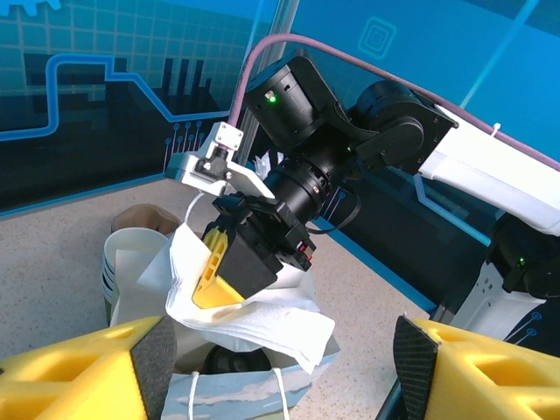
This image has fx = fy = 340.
[request] 99 cm — is the surface at (66, 257) closer than that to the camera?
[reply] yep
[request] Tell me which of the surface at (315, 343) and the surface at (453, 364) is more distant from the lens.
[reply] the surface at (315, 343)
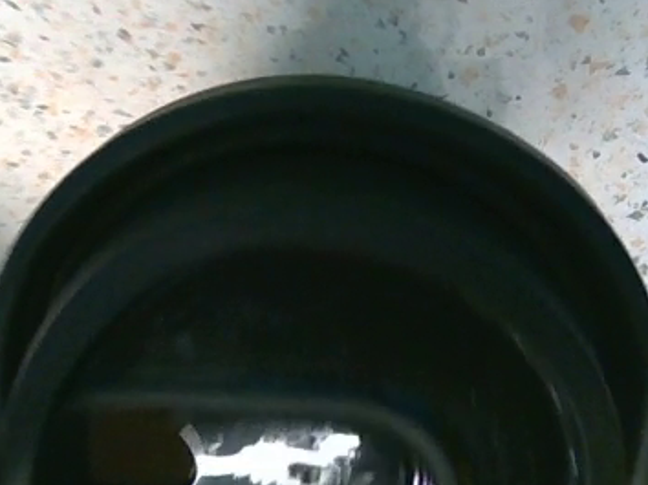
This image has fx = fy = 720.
[request] 11 cm — is the surface at (213, 387) closer than that to the camera?
[reply] yep
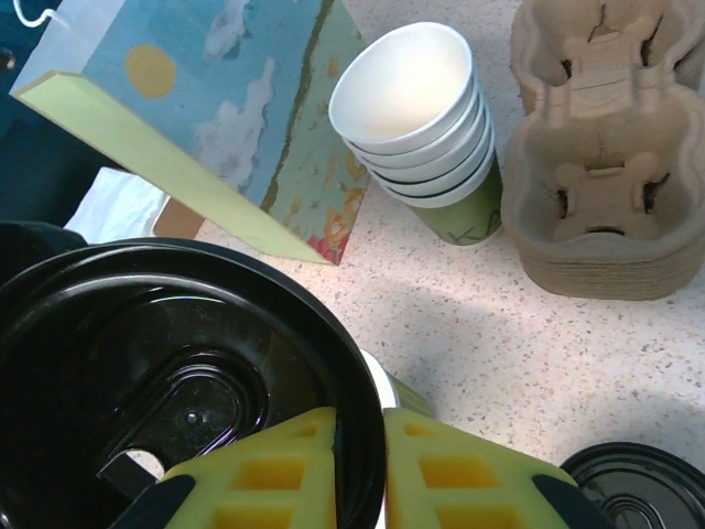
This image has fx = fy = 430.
[request] 10 cm — is the surface at (519, 128) closer than that to the camera?
[reply] nope
